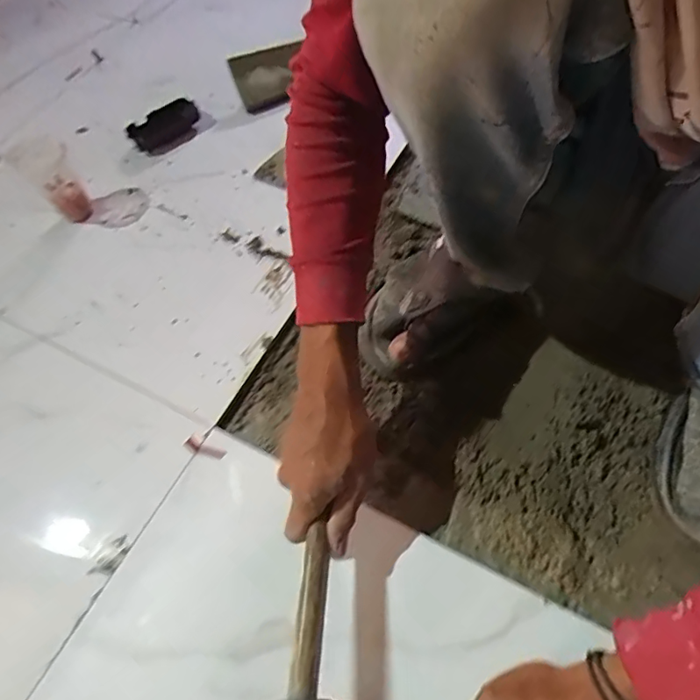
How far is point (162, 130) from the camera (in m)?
0.750
